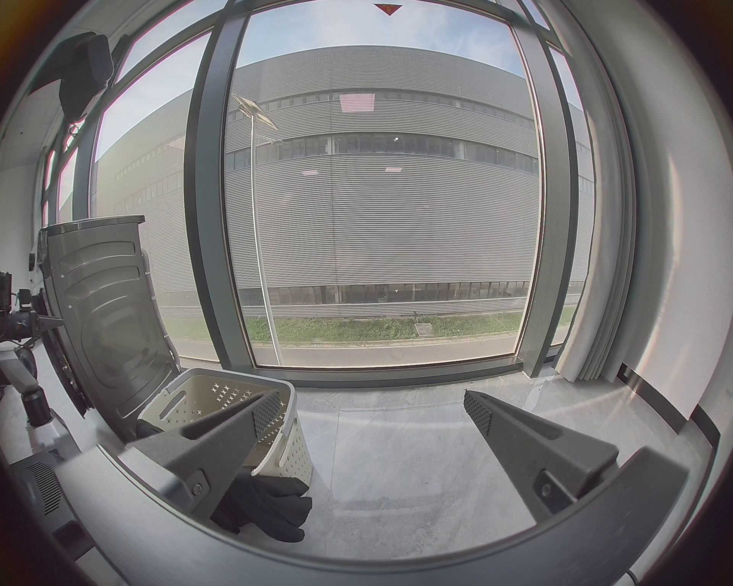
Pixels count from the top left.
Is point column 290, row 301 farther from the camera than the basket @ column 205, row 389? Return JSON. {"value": true}
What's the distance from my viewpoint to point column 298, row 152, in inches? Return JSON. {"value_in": 24.4}
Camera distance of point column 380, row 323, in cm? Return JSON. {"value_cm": 84.9}
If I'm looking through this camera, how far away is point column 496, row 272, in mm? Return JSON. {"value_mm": 789}
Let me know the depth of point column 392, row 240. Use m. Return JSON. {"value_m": 0.739}
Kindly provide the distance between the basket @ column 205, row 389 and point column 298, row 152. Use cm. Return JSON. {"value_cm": 86.1}
